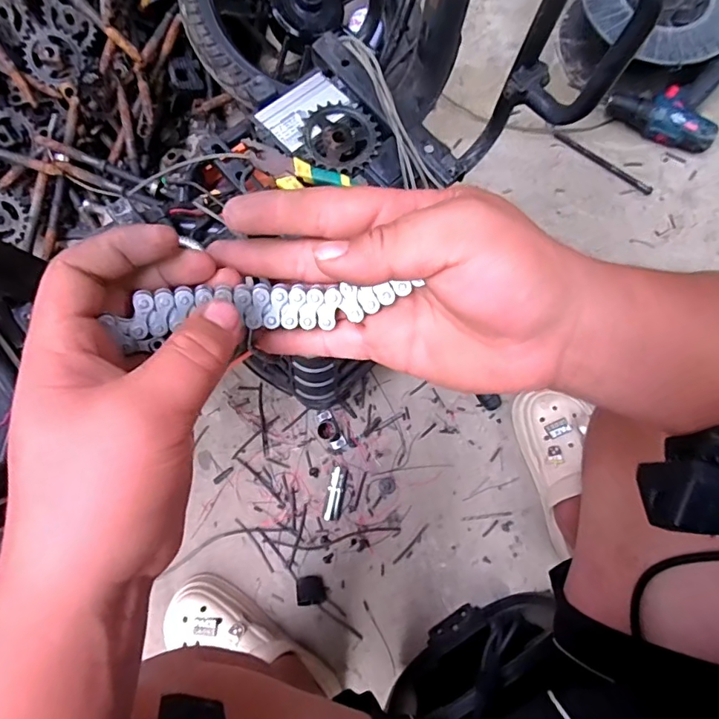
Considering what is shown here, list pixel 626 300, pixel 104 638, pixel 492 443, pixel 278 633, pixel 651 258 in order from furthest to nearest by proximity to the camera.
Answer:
pixel 651 258 > pixel 492 443 > pixel 278 633 > pixel 626 300 > pixel 104 638

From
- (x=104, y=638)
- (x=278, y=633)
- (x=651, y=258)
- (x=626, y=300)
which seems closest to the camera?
(x=104, y=638)

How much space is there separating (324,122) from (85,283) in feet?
1.425

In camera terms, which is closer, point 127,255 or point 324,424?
point 127,255

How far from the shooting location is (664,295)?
0.207m

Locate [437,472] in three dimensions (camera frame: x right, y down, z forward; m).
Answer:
(0.123, 0.179, 0.781)

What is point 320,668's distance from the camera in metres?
0.719

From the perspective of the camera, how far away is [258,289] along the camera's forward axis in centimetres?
22.7

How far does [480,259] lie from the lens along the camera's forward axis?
18.3 cm

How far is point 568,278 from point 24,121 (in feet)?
3.213

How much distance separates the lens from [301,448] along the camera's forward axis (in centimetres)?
78.9

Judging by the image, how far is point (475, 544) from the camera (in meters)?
0.760

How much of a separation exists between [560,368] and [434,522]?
607mm

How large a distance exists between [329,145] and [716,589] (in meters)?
0.516

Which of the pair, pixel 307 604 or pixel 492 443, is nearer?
pixel 307 604

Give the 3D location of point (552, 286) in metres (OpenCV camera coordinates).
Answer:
(0.074, -0.028, 0.190)

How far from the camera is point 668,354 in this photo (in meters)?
0.208

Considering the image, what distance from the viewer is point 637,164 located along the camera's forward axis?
0.910m

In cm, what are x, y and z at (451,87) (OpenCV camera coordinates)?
(17.4, -51.7, 94.1)

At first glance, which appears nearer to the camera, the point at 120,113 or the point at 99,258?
the point at 99,258

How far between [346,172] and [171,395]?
1.409 feet

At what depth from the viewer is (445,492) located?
0.775 metres

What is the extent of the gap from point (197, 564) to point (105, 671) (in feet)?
2.080
